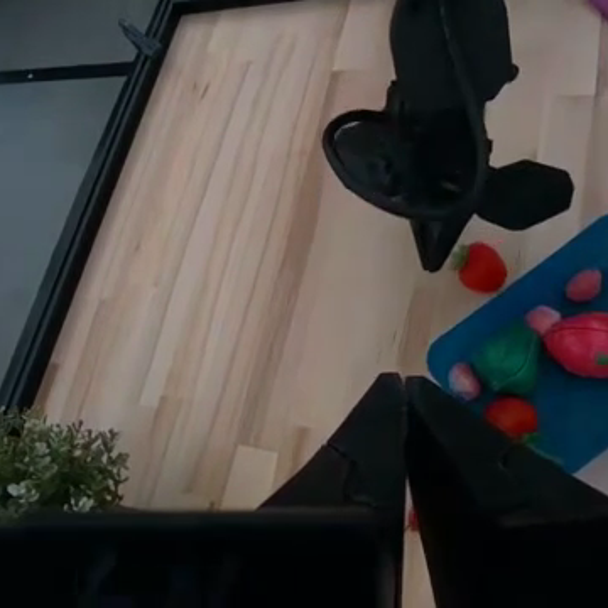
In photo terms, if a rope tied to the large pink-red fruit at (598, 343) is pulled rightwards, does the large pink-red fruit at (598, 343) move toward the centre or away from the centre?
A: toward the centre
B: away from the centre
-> B
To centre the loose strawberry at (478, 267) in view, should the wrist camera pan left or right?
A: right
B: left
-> A
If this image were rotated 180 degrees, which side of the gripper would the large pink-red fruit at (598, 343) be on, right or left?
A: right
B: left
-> B
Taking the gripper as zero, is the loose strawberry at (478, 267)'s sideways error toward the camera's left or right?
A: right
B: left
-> A
